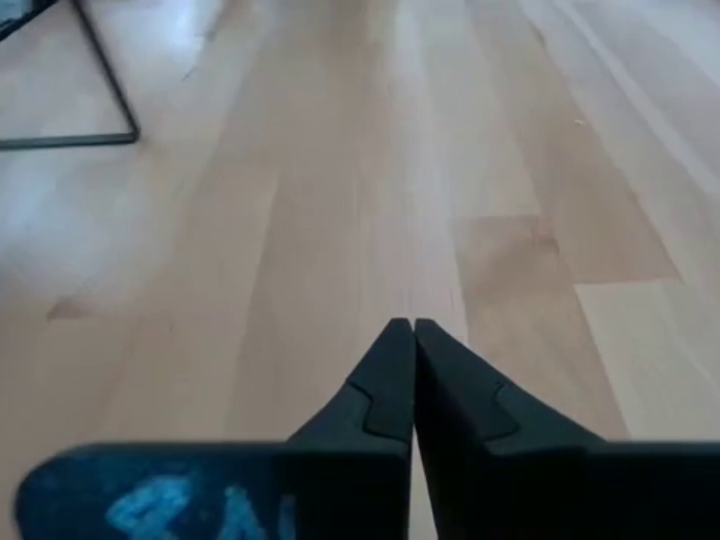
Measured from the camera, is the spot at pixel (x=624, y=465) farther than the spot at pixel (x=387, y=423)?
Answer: nope
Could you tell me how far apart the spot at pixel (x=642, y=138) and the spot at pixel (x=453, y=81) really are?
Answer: around 13.8 cm
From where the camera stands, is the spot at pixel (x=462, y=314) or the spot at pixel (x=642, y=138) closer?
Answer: the spot at pixel (x=462, y=314)
